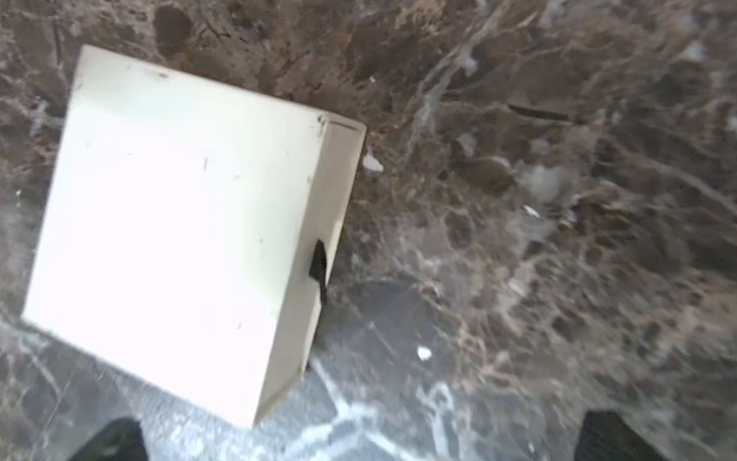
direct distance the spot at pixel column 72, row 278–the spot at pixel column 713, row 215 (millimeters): 181
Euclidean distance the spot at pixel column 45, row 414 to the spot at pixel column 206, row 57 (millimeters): 140
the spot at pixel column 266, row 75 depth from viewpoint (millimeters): 167
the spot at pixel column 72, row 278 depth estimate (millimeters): 149
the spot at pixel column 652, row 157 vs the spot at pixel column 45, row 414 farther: spot at pixel column 45, row 414
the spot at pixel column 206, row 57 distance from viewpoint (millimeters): 172
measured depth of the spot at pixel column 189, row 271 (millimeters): 139
